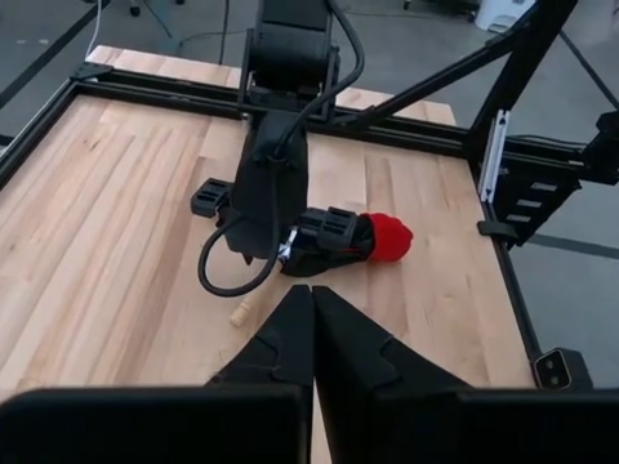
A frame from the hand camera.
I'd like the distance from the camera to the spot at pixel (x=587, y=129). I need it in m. The spot at pixel (x=587, y=129) lies at roughly 2.81m from the camera.
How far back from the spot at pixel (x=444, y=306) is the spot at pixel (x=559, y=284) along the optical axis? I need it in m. The offset in depth of the spot at pixel (x=559, y=284) relative to the spot at pixel (x=444, y=306) is 1.28m.
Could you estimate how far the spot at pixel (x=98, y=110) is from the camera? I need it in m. The estimated depth of the spot at pixel (x=98, y=110) from the camera is 0.71m.
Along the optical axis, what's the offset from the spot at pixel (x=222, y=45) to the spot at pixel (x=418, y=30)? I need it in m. With the spot at pixel (x=222, y=45) set to zero depth, the spot at pixel (x=418, y=30) sits at 0.70m.
